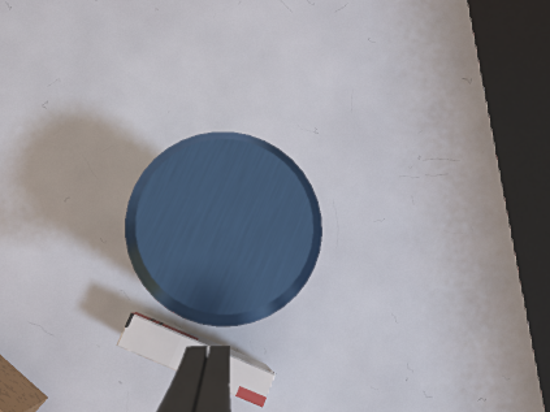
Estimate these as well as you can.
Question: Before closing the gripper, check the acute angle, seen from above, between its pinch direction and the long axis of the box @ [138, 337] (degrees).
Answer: 23

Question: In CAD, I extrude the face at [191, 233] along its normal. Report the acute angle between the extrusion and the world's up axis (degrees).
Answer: 0

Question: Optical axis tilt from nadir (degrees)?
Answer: 14

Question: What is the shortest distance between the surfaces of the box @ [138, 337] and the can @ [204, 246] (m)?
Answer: 0.010

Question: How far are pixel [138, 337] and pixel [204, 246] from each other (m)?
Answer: 0.091

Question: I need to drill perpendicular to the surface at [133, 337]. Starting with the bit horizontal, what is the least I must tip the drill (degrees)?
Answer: 90

